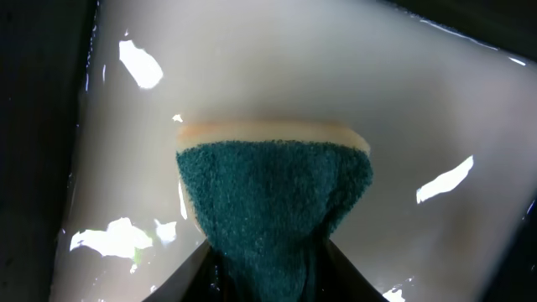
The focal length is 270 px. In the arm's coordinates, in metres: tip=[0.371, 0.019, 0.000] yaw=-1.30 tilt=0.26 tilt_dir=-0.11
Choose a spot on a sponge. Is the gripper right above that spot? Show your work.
Sponge: pixel (277, 175)
Spot straight below the gripper: (266, 247)
Error right in the picture ≈ 0.003 m
Error up in the picture ≈ 0.029 m
Picture right, in the arm's axes = (cos(yaw), sin(yaw)) = (cos(-1.30), sin(-1.30)) = (0.267, -0.964)
Picture up, in the arm's axes = (-sin(yaw), cos(yaw)) = (0.964, 0.267)
Move = error right · picture right + error up · picture up = 0.003 · (0.267, -0.964) + 0.029 · (0.964, 0.267) = (0.029, 0.005) m
New position = tip + move = (0.371, 0.019) + (0.029, 0.005) = (0.400, 0.024) m
Distance to move = √(0.029² + 0.005²) = 0.029 m
Lined up (within 0.02 m)? 0.029 ≥ 0.02, so no
